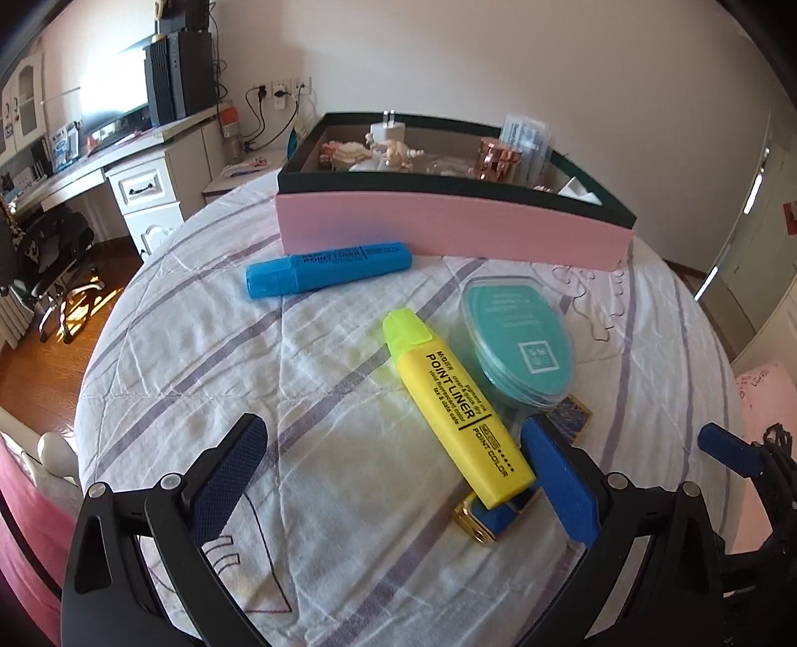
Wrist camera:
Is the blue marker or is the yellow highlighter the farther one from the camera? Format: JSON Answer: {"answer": "blue marker"}
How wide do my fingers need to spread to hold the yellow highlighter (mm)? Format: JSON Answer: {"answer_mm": 24}
